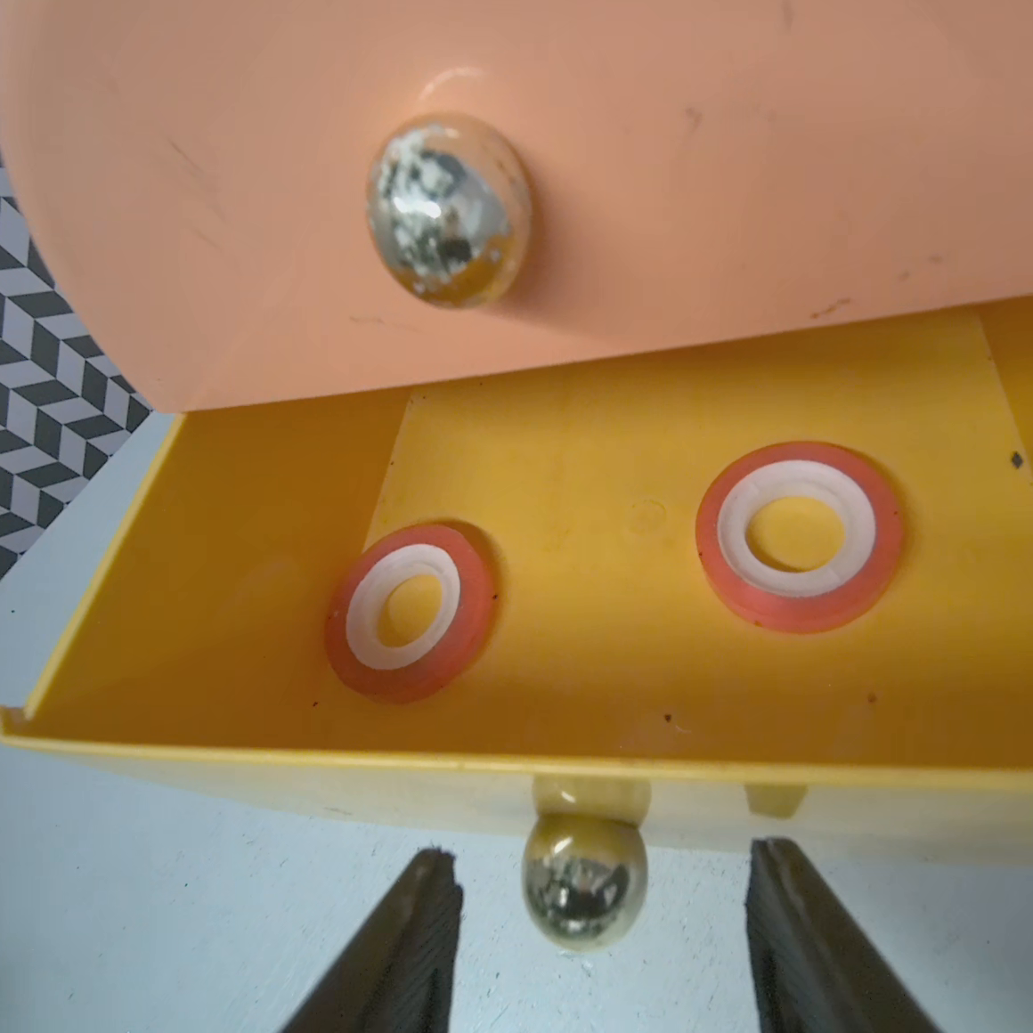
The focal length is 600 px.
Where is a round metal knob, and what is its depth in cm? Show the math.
Location: (445, 189)
Edge pixels: (367, 210), (531, 210)
Size in the image = 531 - 367 = 164 px
Actual size ≈ 2.0 cm
Depth = focal length * actual size / size in the image = 600 * 2.0 / 164 = 7.3 cm
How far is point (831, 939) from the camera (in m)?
0.07
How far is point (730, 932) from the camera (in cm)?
20.7
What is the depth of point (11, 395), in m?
0.48
